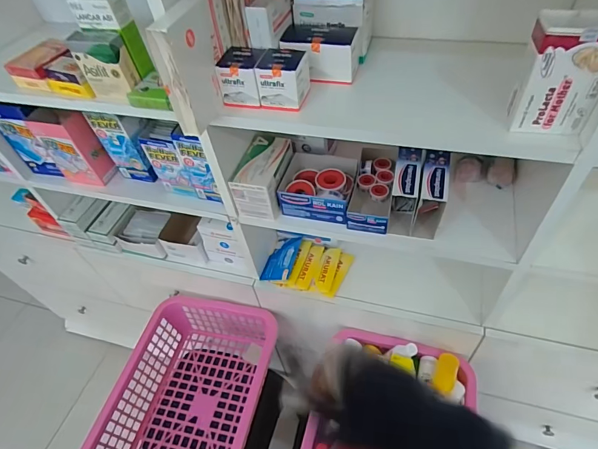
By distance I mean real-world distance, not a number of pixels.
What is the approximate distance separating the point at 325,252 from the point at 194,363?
0.456 metres

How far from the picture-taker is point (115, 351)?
1.570m

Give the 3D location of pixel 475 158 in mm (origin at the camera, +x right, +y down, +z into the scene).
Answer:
(319, -119, 675)

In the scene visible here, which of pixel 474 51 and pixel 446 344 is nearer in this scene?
pixel 474 51

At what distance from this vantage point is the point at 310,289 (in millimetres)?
813

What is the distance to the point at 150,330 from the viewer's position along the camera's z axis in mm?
922

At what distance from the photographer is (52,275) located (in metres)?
1.429

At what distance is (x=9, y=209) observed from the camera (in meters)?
1.216

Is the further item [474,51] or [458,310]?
[458,310]

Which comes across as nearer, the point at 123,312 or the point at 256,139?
the point at 256,139

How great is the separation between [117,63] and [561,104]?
0.561 metres

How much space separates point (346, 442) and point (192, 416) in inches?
26.26

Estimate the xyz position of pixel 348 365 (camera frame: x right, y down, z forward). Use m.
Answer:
(0.049, 0.140, 0.377)

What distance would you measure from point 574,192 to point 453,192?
237 millimetres

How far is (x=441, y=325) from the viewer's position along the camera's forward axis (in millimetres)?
802

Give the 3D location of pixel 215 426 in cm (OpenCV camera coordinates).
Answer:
(-19.1, 46.5, 89.0)

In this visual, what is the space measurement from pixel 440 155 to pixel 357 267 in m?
0.338

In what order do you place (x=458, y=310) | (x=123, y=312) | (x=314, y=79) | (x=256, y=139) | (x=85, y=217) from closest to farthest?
(x=314, y=79)
(x=256, y=139)
(x=458, y=310)
(x=85, y=217)
(x=123, y=312)

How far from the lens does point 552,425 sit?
3.134 ft

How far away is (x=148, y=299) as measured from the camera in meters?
1.241

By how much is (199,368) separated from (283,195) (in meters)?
0.571

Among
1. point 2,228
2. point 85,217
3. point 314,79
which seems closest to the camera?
point 314,79

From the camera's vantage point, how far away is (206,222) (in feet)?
2.697
